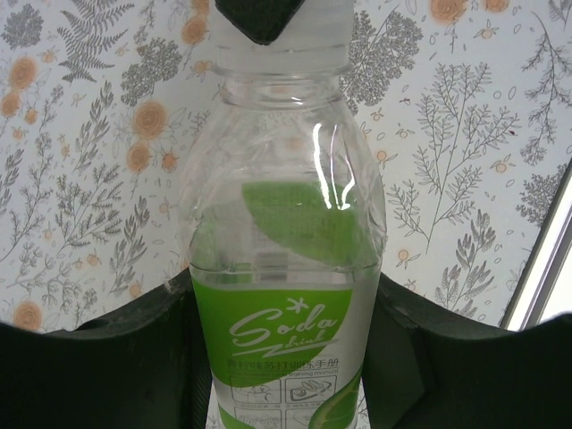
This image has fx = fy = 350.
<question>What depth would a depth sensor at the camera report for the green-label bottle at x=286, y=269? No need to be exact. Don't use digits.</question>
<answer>Eight centimetres</answer>
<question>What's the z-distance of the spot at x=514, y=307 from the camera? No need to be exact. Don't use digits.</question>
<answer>Twenty-eight centimetres</answer>
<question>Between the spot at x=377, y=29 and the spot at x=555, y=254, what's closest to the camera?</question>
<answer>The spot at x=555, y=254</answer>
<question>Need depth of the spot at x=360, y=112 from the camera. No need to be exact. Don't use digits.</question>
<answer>Thirty-two centimetres</answer>
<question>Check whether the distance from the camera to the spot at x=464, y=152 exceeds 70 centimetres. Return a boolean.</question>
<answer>False</answer>
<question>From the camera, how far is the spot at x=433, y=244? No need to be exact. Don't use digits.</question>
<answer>Twenty-nine centimetres</answer>
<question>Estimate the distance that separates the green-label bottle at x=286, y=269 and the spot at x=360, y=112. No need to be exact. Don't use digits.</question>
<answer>Twenty-seven centimetres</answer>
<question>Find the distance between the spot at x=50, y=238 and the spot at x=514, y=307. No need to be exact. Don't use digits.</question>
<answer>Forty-six centimetres</answer>
